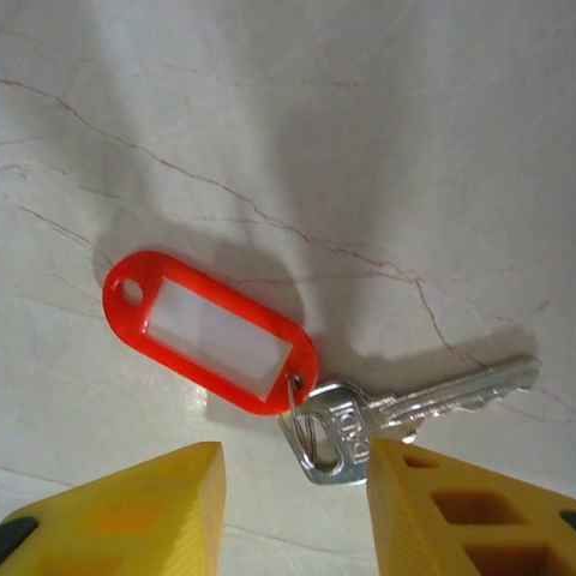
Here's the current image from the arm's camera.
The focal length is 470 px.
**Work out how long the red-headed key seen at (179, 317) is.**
It's 1.9 inches long.

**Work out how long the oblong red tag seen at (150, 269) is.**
It's 1.9 inches long.

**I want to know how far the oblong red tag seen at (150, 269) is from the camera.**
It's about 3.9 inches away.

